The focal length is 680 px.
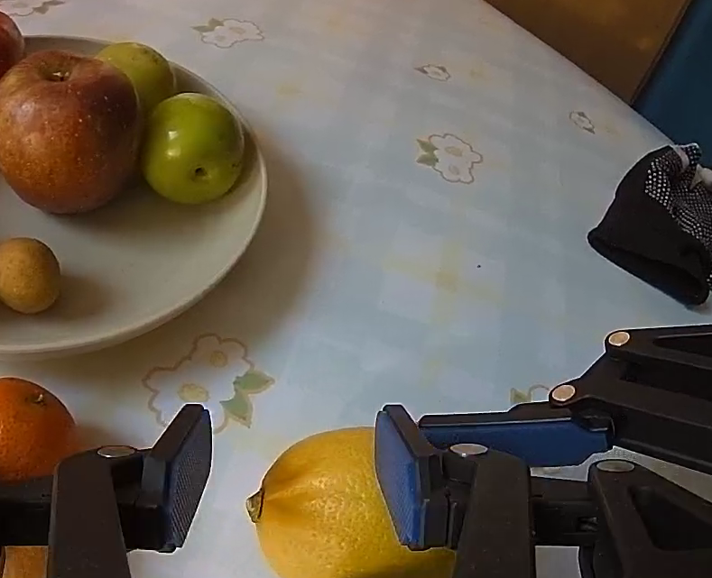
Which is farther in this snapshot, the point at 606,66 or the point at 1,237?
the point at 606,66

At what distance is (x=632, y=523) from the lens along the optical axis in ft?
0.262

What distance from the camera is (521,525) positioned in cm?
8.4

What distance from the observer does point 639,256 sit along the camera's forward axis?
1.137 ft

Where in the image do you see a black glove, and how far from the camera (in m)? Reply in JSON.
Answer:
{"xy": [692, 230], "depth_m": 0.360}

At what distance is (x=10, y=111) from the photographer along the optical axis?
21.6 cm

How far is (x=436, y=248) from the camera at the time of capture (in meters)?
0.319

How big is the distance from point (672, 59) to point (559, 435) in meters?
0.782

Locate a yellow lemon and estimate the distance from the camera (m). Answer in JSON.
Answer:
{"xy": [331, 509], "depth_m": 0.159}

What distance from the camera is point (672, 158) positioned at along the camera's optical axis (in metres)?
0.401

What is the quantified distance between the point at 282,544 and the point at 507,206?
0.809ft

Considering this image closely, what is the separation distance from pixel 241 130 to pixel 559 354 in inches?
6.77

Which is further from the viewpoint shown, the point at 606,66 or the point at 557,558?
the point at 606,66

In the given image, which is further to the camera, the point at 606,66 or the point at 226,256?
the point at 606,66

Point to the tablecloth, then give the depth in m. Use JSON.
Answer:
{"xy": [394, 158], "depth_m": 0.358}

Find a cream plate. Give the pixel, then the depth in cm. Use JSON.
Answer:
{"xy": [205, 275], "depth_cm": 24.1}

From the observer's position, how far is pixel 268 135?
1.114 ft

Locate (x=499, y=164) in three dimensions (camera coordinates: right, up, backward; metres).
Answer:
(0.084, 0.072, -0.385)

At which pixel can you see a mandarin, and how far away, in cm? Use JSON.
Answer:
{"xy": [15, 428], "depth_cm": 16.7}

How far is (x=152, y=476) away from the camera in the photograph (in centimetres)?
10.7

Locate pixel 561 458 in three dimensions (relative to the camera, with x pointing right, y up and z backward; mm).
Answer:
(59, -48, -183)

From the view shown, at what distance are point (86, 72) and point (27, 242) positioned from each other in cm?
6.9
